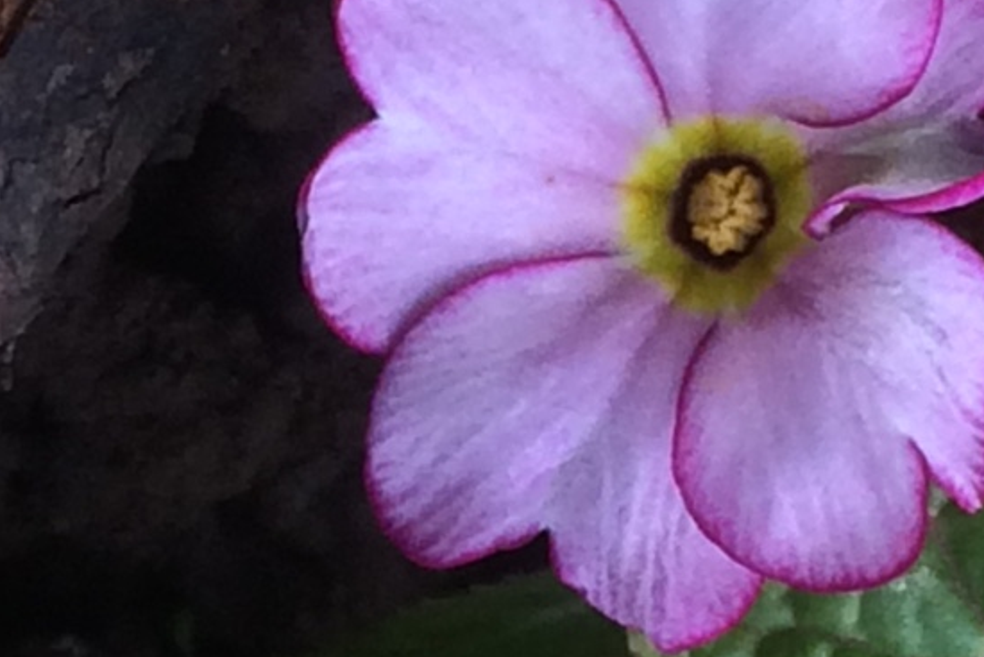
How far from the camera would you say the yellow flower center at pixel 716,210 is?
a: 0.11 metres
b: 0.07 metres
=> a
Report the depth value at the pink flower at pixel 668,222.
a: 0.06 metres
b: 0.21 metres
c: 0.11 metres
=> c
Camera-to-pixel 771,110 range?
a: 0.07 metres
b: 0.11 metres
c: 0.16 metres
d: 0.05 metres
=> b
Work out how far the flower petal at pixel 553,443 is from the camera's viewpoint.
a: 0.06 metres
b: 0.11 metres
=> b
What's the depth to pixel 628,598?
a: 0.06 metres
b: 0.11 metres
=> b
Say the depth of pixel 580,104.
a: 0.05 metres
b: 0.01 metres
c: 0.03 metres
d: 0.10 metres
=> d
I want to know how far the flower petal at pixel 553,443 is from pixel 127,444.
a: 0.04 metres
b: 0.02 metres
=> b
